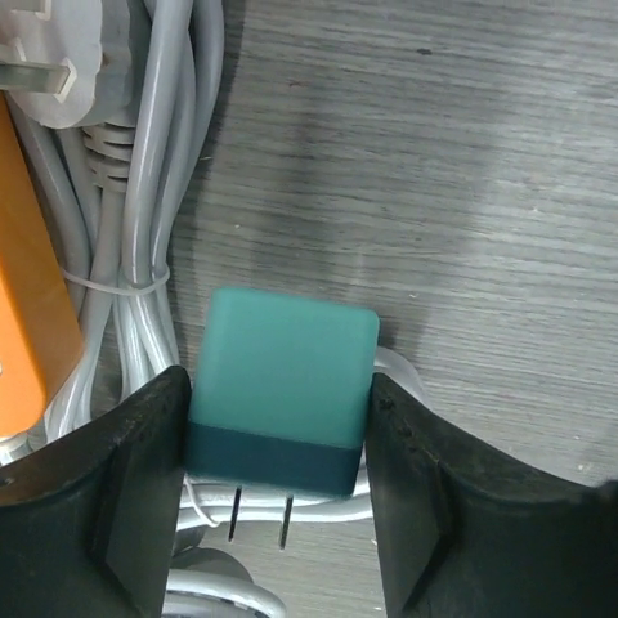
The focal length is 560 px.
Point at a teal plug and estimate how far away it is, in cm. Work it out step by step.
Position in the image: (281, 392)
Edges: (267, 486), (296, 296)
Size in the image = √((296 − 267)² + (486 − 296)²) = 192 px
Actual size ≈ 4.3 cm
Distance = focal length × actual size / size in the image = 560 × 4.3 / 192 = 12.5 cm
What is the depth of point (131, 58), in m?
0.12
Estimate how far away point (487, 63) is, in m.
0.13
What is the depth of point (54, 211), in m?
0.14
